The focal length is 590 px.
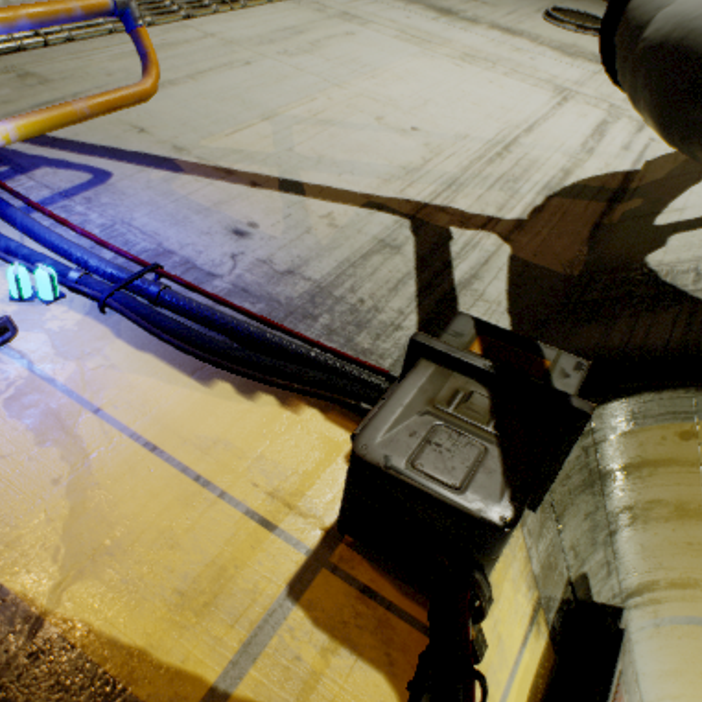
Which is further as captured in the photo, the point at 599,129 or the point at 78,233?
the point at 599,129

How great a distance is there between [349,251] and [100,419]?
4.79ft

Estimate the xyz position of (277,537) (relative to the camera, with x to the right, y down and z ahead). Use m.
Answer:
(-0.21, 0.53, 1.60)

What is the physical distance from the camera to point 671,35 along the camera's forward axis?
7.32 feet

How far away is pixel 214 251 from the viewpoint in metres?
2.60

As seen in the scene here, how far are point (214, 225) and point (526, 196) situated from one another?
1.93 meters

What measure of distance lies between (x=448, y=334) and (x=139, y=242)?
4.73ft

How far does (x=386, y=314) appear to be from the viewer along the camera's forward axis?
251 centimetres

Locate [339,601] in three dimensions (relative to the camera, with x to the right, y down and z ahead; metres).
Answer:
(-0.03, 0.66, 1.50)

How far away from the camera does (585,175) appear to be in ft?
13.5

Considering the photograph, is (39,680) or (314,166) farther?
(314,166)

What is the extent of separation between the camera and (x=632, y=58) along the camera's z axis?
97.0 inches

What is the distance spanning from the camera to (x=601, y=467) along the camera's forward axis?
7.55ft

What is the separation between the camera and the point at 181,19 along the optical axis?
501cm

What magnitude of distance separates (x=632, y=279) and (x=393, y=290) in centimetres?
110

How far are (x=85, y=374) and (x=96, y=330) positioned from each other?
230mm

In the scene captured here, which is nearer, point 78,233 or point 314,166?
point 78,233

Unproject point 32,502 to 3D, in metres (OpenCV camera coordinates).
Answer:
(-0.88, 0.42, 1.52)

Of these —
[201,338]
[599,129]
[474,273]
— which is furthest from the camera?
[599,129]

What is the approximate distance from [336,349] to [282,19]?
460 cm

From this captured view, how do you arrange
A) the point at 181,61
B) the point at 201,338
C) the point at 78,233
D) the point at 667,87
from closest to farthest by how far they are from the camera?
the point at 201,338, the point at 667,87, the point at 78,233, the point at 181,61

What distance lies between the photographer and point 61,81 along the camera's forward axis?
12.0ft

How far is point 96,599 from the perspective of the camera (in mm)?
1361
